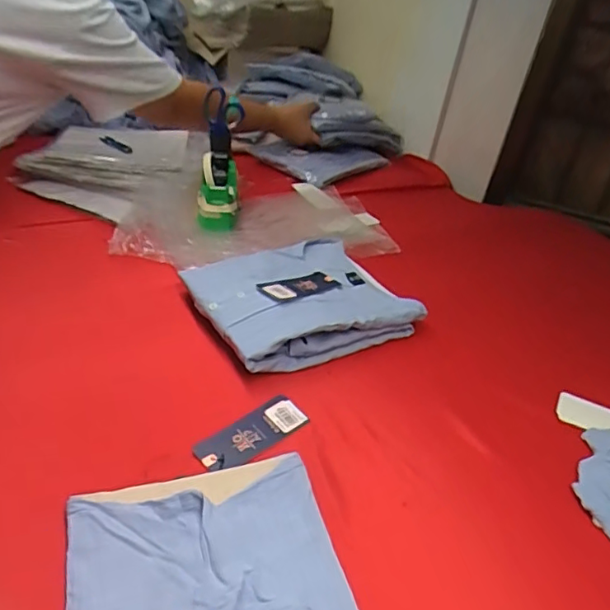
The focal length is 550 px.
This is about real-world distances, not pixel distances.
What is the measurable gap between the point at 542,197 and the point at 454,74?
513mm

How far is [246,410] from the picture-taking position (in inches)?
23.14

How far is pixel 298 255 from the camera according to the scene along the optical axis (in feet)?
2.680

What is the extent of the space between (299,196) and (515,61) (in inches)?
21.29

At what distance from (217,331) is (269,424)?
14.2 cm

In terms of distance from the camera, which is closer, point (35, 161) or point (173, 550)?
point (173, 550)

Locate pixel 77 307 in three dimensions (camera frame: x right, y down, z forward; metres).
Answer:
(-0.296, 0.003, 0.717)

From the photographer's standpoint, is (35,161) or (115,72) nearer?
(115,72)

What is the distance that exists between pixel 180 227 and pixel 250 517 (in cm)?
55.5

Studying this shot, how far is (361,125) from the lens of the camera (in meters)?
1.305

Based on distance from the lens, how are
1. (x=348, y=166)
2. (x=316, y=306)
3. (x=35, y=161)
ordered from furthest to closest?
(x=348, y=166) → (x=35, y=161) → (x=316, y=306)

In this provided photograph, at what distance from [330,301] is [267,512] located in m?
0.314

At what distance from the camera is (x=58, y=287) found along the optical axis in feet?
2.413

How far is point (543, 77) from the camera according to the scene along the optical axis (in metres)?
1.174

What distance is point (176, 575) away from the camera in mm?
416

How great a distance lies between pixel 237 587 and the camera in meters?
0.398

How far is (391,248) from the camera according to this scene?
930 millimetres

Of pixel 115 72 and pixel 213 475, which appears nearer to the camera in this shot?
pixel 213 475

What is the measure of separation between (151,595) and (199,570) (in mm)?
37

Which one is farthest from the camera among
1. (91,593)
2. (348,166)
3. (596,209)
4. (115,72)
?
(596,209)

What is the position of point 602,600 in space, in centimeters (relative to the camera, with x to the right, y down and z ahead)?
(25.9, 25.7, 47.9)

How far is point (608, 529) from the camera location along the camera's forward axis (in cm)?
50.2

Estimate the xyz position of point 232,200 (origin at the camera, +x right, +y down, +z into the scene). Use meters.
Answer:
(-0.125, -0.180, 0.954)
